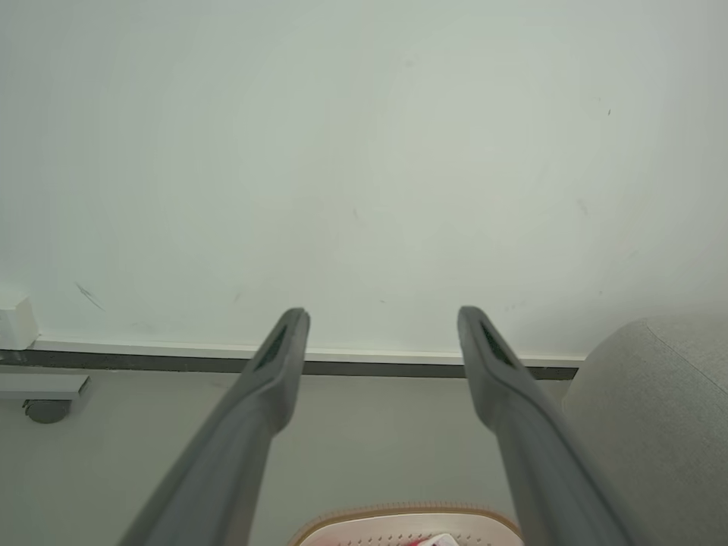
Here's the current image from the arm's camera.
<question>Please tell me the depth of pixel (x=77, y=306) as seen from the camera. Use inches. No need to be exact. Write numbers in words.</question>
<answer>Twenty-seven inches.</answer>
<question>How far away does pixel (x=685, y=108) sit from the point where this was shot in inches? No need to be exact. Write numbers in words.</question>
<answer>Twenty-four inches.</answer>
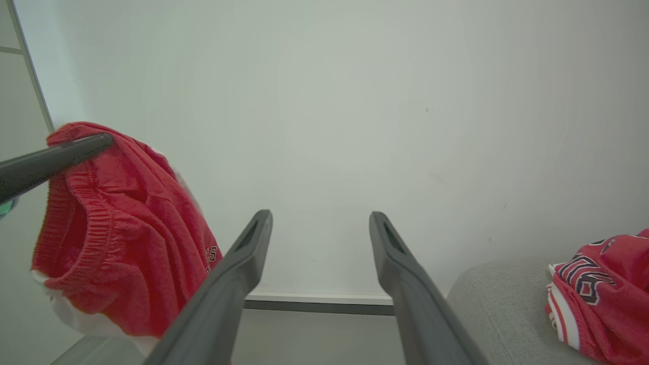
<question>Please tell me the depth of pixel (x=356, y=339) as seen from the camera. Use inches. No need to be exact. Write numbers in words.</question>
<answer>Twenty-eight inches.</answer>
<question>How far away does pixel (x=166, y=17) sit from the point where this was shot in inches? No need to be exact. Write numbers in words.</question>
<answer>Twenty-four inches.</answer>
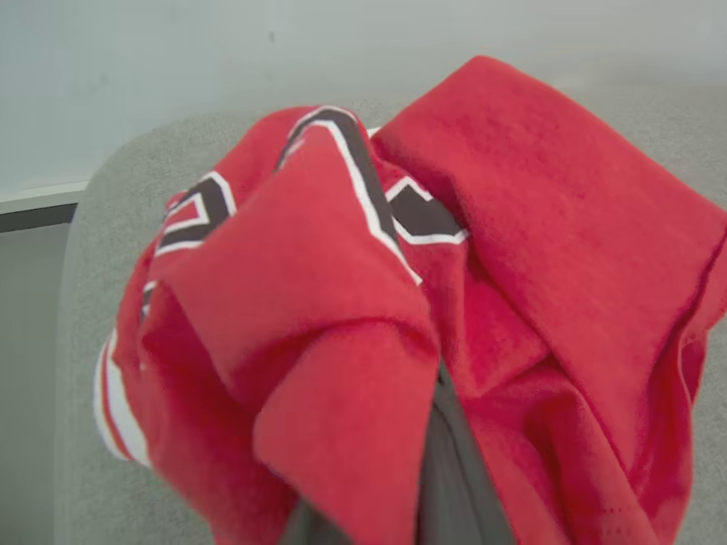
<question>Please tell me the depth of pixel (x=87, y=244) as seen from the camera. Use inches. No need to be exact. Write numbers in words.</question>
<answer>Seven inches.</answer>
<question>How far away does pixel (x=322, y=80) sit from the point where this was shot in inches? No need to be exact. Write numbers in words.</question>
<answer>Eighteen inches.</answer>
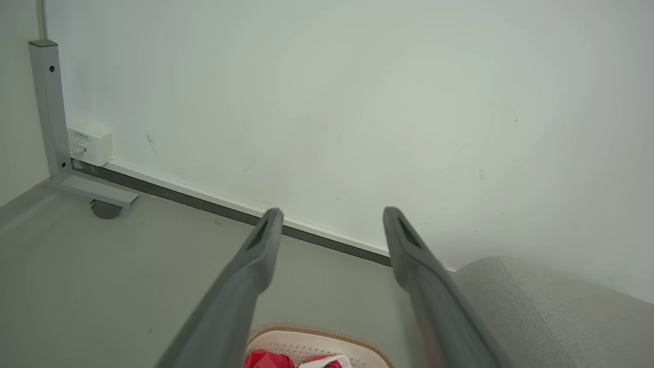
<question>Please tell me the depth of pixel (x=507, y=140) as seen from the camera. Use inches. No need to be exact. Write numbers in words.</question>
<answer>Twenty-six inches.</answer>
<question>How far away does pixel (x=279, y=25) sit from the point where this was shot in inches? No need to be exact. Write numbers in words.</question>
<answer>Twenty-one inches.</answer>
